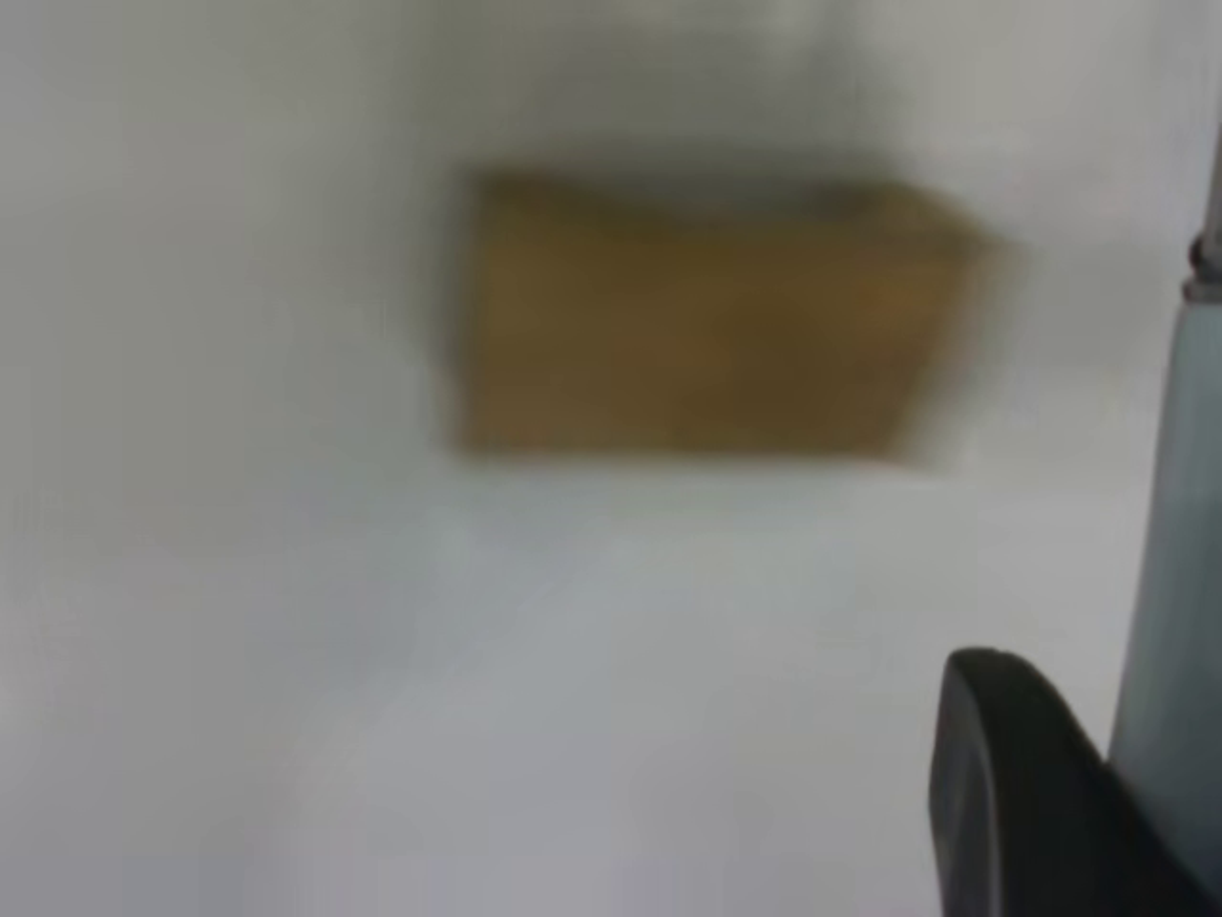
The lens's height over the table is sixteen centimetres.
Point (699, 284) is three centimetres above the table.
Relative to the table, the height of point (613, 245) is three centimetres.
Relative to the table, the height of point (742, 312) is three centimetres.
